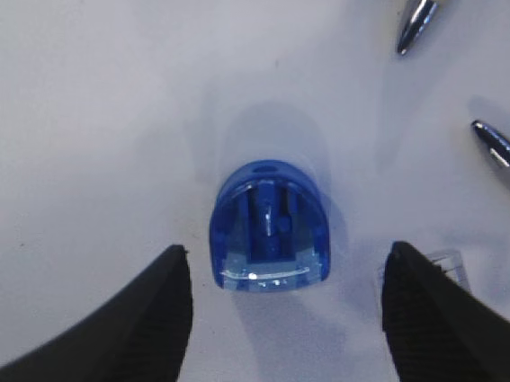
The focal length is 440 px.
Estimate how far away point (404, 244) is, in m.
0.12
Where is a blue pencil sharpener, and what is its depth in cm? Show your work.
Position in the image: (268, 223)
Edge pixels: (265, 160), (271, 290)
Apparent size = sqrt((271 - 265)^2 + (290 - 160)^2) = 130 px
True size: about 4.1 cm
Distance = focal length * true size / apparent size = 440 * 4.1 / 130 = 13.9 cm
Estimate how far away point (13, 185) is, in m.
0.14
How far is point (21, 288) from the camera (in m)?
0.15
